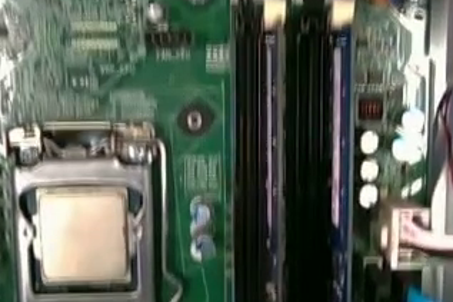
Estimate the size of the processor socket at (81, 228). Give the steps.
Real size ≈ 3.4 cm
Endpoints: (80, 186), (83, 284)
Size in pixels = sqrt((83 - 80)^2 + (284 - 186)^2) = 98 px
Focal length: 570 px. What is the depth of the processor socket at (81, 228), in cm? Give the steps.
Depth = focal length * real size / size in pixels = 570 * 3.4 / 98 = 19.8 cm
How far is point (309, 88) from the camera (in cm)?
18.5
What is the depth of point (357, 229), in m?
0.193
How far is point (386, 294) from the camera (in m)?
0.181
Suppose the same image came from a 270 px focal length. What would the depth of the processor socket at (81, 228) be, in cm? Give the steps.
Depth = focal length * real size / size in pixels = 270 * 3.4 / 98 = 9.4 cm
